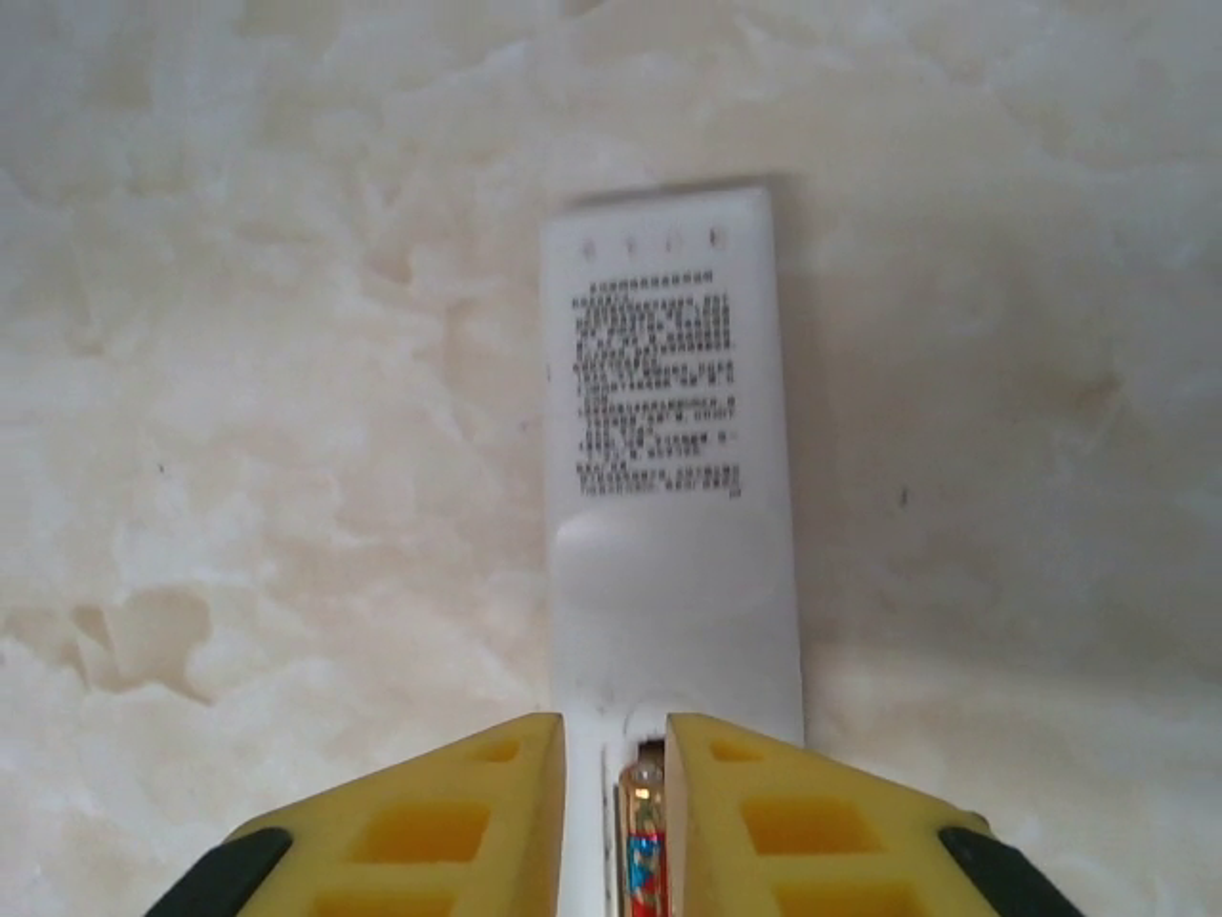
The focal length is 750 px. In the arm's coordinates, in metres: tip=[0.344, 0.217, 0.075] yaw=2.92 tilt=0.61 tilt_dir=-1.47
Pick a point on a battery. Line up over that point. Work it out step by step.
Battery: at (642, 797)
Spot straight below the gripper: (668, 688)
Offset right in the picture ≈ -0.005 m
Offset up in the picture ≈ -0.020 m
Picture right, in the arm's axes = (cos(yaw), sin(yaw)) = (cos(2.92), sin(2.92)) = (-0.976, 0.220)
Picture up, in the arm's axes = (-sin(yaw), cos(yaw)) = (-0.220, -0.976)
Move = offset right × picture right + offset up × picture up = -0.005 × (-0.976, 0.220) + (-0.020) × (-0.220, -0.976) = (0.009, 0.018) m
Target = tip + move = (0.344, 0.217) + (0.009, 0.018) = (0.353, 0.235) m
Length of the move = √(0.009² + 0.018²) = 0.02012 m
Lined up already (within 0.02 m)? 0.02012 ≥ 0.02, so no
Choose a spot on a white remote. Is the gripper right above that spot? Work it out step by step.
White remote: at (669, 467)
Spot straight below the gripper: (668, 688)
Offset right in the picture ≈ 0.000 m
Offset up in the picture ≈ 0.041 m
Picture right, in the arm's axes = (cos(yaw), sin(yaw)) = (cos(2.92), sin(2.92)) = (-0.976, 0.220)
Picture up, in the arm's axes = (-sin(yaw), cos(yaw)) = (-0.220, -0.976)
Move = offset right × picture right + offset up × picture up = 0.000 × (-0.976, 0.220) + 0.041 × (-0.220, -0.976) = (-0.009, -0.040) m
Target = tip + move = (0.344, 0.217) + (-0.009, -0.040) = (0.335, 0.177) m
Length of the move = √((-0.009)² + (-0.040)²) = 0.041 m
Lined up (within 0.02 m)? 0.041 ≥ 0.02, so no
